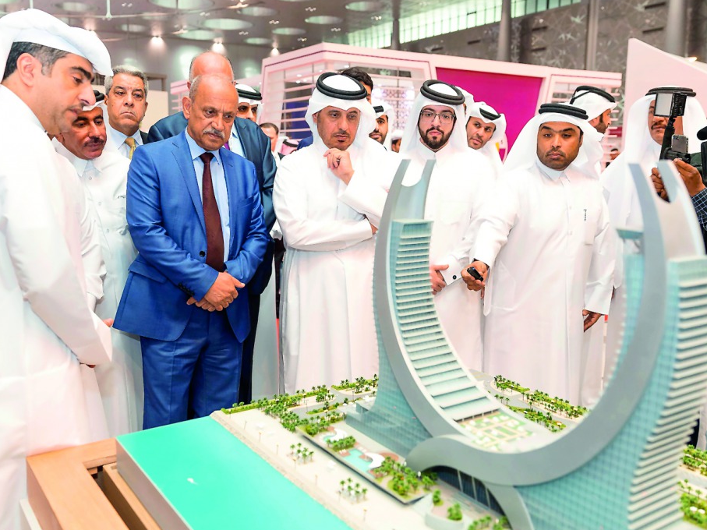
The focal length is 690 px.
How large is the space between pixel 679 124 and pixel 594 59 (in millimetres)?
12605

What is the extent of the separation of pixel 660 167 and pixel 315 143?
8.97 feet

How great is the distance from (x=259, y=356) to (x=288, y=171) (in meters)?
1.17

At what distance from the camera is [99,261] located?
280 cm

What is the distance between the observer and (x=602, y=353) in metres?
4.22

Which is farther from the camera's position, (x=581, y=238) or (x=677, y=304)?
(x=581, y=238)

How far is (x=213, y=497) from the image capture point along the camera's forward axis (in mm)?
1368

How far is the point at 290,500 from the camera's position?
1337mm

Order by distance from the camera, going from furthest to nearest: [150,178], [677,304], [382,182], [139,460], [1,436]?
[382,182]
[150,178]
[1,436]
[139,460]
[677,304]

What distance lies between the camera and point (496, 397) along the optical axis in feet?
6.12

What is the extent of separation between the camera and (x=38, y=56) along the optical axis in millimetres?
1980

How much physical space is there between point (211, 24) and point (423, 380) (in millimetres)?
18246

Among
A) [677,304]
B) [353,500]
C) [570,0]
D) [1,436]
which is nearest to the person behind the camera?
[677,304]

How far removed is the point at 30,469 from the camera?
1807 millimetres

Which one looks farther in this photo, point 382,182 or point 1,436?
point 382,182

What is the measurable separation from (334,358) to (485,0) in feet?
50.7

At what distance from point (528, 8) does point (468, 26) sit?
1.99 meters

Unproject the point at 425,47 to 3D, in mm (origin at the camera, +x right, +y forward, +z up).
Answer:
(1995, 19369, 6024)

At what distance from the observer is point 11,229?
1.86 m

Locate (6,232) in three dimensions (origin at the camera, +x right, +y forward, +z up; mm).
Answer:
(-928, 1874, 86)

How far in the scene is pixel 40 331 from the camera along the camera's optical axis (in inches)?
78.0

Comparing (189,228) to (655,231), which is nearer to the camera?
(655,231)

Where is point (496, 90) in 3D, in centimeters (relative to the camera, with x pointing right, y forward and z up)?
(196, 953, 239)
